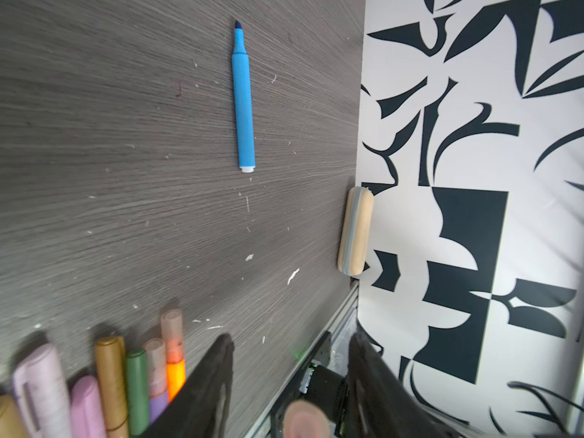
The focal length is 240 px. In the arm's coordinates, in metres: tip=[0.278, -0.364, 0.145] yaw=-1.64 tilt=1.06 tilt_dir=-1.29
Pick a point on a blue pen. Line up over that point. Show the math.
Blue pen: pixel (239, 58)
Where the gripper would land: (114, 276)
Offset right in the picture ~ 0.107 m
Offset up in the picture ~ 0.155 m
Picture right, in the arm's axes = (cos(yaw), sin(yaw)) = (cos(-1.64), sin(-1.64)) = (-0.069, -0.998)
Picture up, in the arm's axes = (-sin(yaw), cos(yaw)) = (0.998, -0.069)
Move = offset right * picture right + offset up * picture up = 0.107 * (-0.069, -0.998) + 0.155 * (0.998, -0.069) = (0.147, -0.117) m
New position = tip + move = (0.278, -0.364) + (0.147, -0.117) = (0.425, -0.481) m
Distance to move = sqrt(0.147**2 + (-0.117)**2) = 0.188 m
Lined up to begin with (within 0.02 m)? 0.188 >= 0.02, so no
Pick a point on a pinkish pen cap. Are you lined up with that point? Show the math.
Pinkish pen cap: pixel (86, 408)
Where the gripper would land: (114, 276)
Offset right in the picture ~ -0.026 m
Offset up in the picture ~ -0.064 m
Picture right, in the arm's axes = (cos(yaw), sin(yaw)) = (cos(-1.64), sin(-1.64)) = (-0.069, -0.998)
Picture up, in the arm's axes = (-sin(yaw), cos(yaw)) = (0.998, -0.069)
Move = offset right * picture right + offset up * picture up = -0.026 * (-0.069, -0.998) + (-0.064) * (0.998, -0.069) = (-0.062, 0.030) m
New position = tip + move = (0.278, -0.364) + (-0.062, 0.030) = (0.216, -0.334) m
Distance to move = sqrt((-0.062)**2 + 0.030**2) = 0.069 m
Lined up (within 0.02 m)? 0.069 >= 0.02, so no
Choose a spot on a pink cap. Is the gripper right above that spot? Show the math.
Pink cap: pixel (37, 377)
Where the gripper would land: (114, 276)
Offset right in the picture ~ -0.042 m
Offset up in the picture ~ -0.032 m
Picture right, in the arm's axes = (cos(yaw), sin(yaw)) = (cos(-1.64), sin(-1.64)) = (-0.069, -0.998)
Picture up, in the arm's axes = (-sin(yaw), cos(yaw)) = (0.998, -0.069)
Move = offset right * picture right + offset up * picture up = -0.042 * (-0.069, -0.998) + (-0.032) * (0.998, -0.069) = (-0.029, 0.044) m
New position = tip + move = (0.278, -0.364) + (-0.029, 0.044) = (0.249, -0.320) m
Distance to move = sqrt((-0.029)**2 + 0.044**2) = 0.053 m
Lined up (within 0.02 m)? 0.053 >= 0.02, so no
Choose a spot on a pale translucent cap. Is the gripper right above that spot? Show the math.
Pale translucent cap: pixel (171, 318)
Where the gripper would land: (114, 276)
Offset right in the picture ~ 0.032 m
Offset up in the picture ~ -0.043 m
Picture right, in the arm's axes = (cos(yaw), sin(yaw)) = (cos(-1.64), sin(-1.64)) = (-0.069, -0.998)
Picture up, in the arm's axes = (-sin(yaw), cos(yaw)) = (0.998, -0.069)
Move = offset right * picture right + offset up * picture up = 0.032 * (-0.069, -0.998) + (-0.043) * (0.998, -0.069) = (-0.045, -0.029) m
New position = tip + move = (0.278, -0.364) + (-0.045, -0.029) = (0.233, -0.393) m
Distance to move = sqrt((-0.045)**2 + (-0.029)**2) = 0.054 m
Lined up (within 0.02 m)? 0.054 >= 0.02, so no
